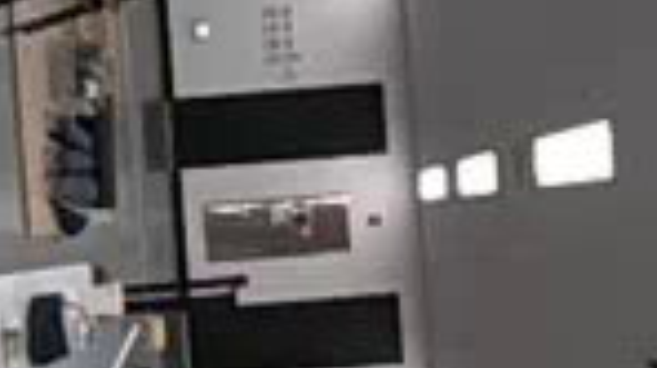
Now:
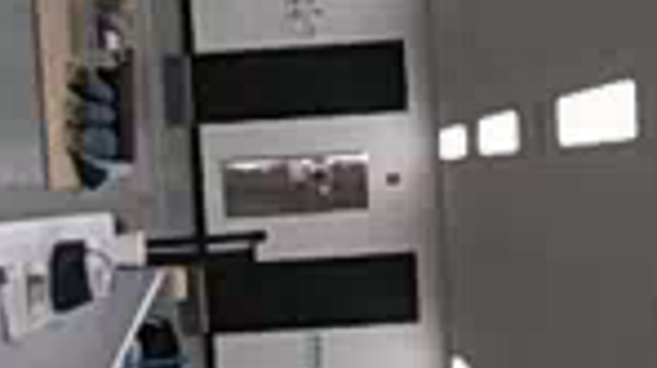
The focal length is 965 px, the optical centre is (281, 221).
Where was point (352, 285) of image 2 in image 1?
[335, 327]
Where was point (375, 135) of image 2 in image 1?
[356, 176]
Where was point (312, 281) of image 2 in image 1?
[295, 324]
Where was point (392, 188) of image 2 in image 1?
[374, 229]
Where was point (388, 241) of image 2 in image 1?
[371, 282]
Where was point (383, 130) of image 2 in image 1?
[365, 172]
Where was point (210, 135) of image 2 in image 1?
[192, 179]
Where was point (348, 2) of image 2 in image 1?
[326, 46]
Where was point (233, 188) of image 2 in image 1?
[214, 232]
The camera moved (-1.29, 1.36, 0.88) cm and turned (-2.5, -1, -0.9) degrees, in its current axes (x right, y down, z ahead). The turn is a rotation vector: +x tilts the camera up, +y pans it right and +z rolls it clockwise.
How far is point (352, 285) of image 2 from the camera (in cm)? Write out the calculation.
Match in image 1: (335, 327)
Lens distortion: small
With the camera's turn undone = (335, 327) rotated by (2.5, 1, 0.9) degrees = (350, 286)
Disparity in x = 350 - 352 = -2 px, too small to triangulate
Depth ~ 790.1 cm
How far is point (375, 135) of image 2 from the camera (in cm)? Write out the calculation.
Match in image 1: (356, 176)
Lens distortion: small
With the camera's turn undone = (356, 176) rotated by (2.5, 1, 0.9) degrees = (374, 135)
Disparity in x = 374 - 375 = -1 px, too small to triangulate
Depth ~ 788.3 cm
